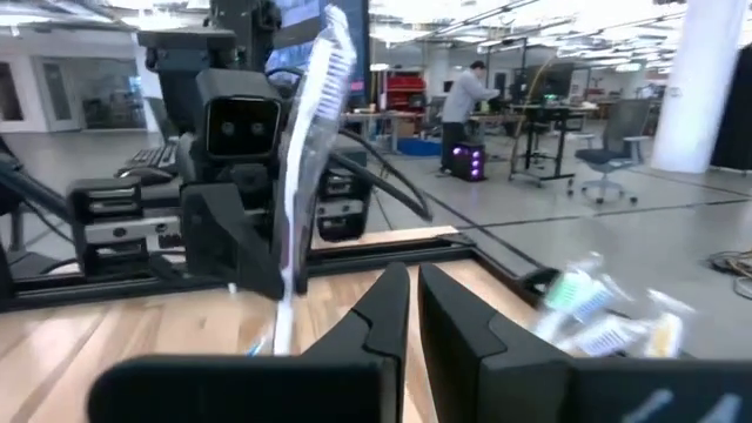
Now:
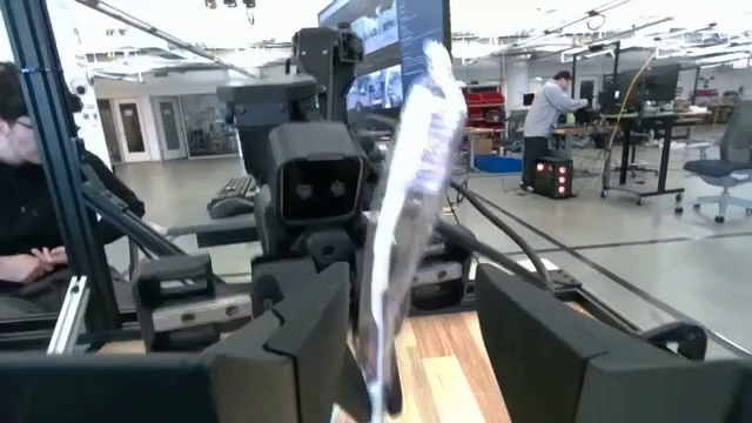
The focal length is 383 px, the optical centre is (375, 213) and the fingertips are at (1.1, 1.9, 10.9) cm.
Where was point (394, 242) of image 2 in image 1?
[302, 155]
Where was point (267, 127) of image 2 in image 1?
[191, 72]
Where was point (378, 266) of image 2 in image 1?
[290, 173]
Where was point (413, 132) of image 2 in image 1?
[316, 71]
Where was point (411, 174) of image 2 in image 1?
[315, 102]
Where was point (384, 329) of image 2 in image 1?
[294, 225]
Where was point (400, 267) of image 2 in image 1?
[307, 173]
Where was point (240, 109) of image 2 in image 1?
[163, 54]
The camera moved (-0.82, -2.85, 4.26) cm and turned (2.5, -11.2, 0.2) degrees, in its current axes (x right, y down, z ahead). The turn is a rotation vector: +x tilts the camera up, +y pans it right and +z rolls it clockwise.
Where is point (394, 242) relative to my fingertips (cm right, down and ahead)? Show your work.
Match in image 1: (302, 155)
Lens distortion: small
Without the rotation = (302, 155) rotated by (-2.5, 11.2, -0.2) degrees = (378, 173)
Parallax in y = 173 − 242 = -69 px
Pixels from centre = 173 − 213 = -40 px
Depth = (focal length × move down − pixels from centre × move ahead) ÷ parallax = (383 × (-2.85) − (-40) × 4.26) ÷ (-69) = (-1091.55 − (-170.4)) ÷ (-69) = -921.15 ÷ (-69) = 13.3 cm
Right of the camera = (x − centre x) × depth ÷ focal length = (394 − 375) × 13.3 ÷ 383 = 0.7 cm
Down from the camera = (y − centre y) × depth ÷ focal length = (242 − 213) × 13.3 ÷ 383 = 1.0 cm
Offset = (right, down, depth) − fingertips = (0.7, 1.0, 13.3) − (1.1, 1.9, 10.9) = (-0.4, -0.9, 2.4) cm
Between the fingers? no
